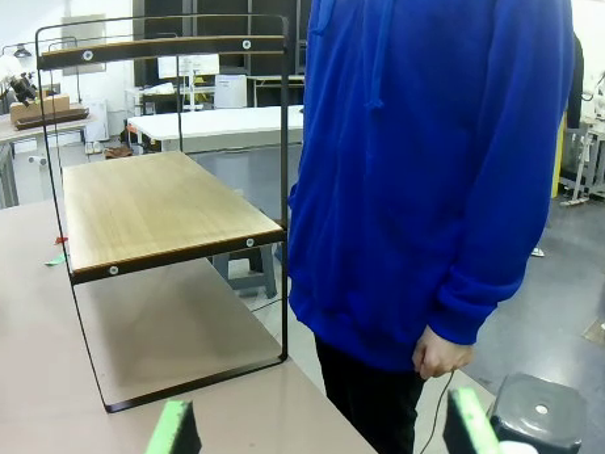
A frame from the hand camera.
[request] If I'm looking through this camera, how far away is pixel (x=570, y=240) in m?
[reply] 3.0m
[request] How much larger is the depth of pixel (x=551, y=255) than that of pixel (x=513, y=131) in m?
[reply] 2.3m
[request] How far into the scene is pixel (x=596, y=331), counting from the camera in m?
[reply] 2.0m
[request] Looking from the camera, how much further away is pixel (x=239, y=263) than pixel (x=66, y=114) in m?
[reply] 0.4m
